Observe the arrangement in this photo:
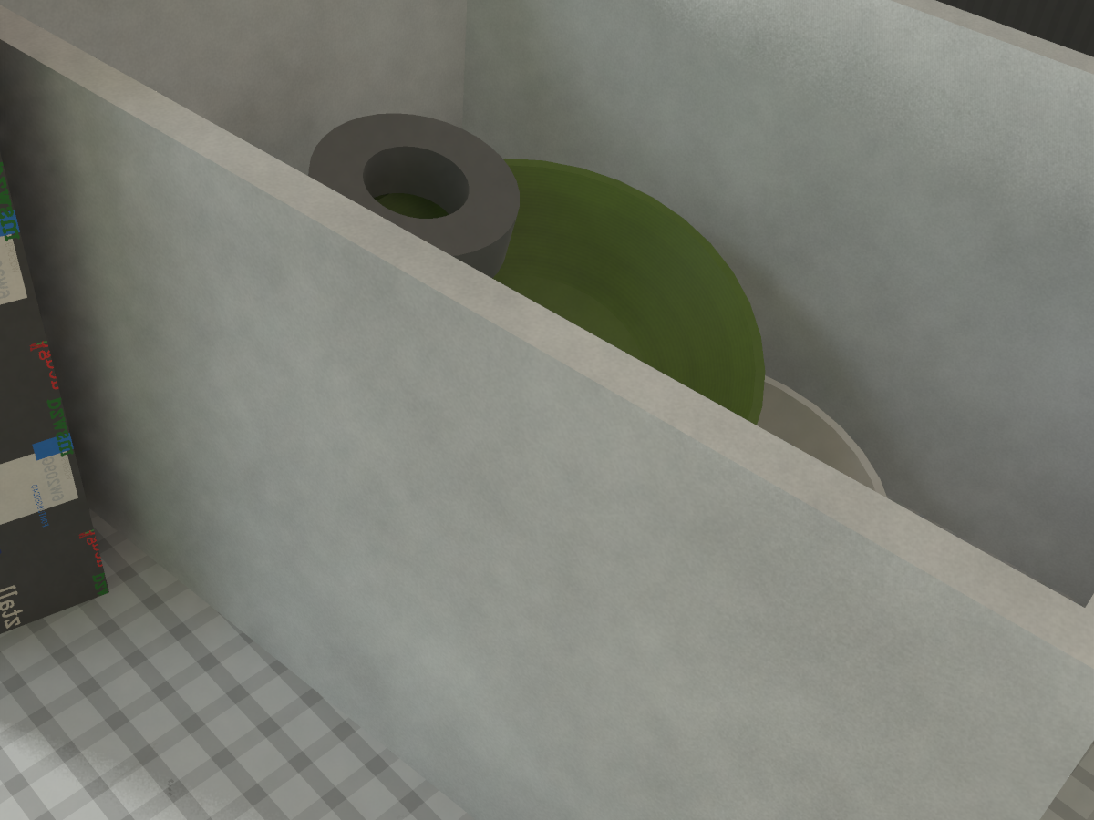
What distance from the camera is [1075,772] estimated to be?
36.2 centimetres

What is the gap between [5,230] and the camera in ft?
0.946

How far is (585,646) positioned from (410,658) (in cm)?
7.0

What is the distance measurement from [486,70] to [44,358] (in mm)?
211

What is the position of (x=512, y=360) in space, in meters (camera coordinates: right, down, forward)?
(-0.006, -0.009, 0.225)

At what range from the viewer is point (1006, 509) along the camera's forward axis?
16.05 inches

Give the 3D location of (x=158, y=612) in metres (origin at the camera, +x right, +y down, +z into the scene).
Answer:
(-0.120, 0.062, 0.378)

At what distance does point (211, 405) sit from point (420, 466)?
77mm

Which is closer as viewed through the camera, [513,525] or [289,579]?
[513,525]

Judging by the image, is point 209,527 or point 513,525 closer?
point 513,525

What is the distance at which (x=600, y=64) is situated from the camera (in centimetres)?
42.3

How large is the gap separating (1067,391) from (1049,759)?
20.7 centimetres

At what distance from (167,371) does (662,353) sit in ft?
0.510

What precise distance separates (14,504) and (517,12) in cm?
23.6

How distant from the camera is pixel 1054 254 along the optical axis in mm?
352

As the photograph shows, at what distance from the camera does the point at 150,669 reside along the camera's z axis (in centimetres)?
36.2

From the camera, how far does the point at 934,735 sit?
8.02 inches

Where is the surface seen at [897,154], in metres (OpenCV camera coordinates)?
(0.105, -0.077, 0.368)

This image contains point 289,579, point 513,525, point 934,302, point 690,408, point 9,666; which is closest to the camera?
point 690,408

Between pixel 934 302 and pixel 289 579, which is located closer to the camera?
pixel 289 579

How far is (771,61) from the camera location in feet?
1.246

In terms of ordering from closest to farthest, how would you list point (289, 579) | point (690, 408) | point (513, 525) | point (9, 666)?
point (690, 408) → point (513, 525) → point (289, 579) → point (9, 666)

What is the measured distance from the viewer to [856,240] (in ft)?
1.288
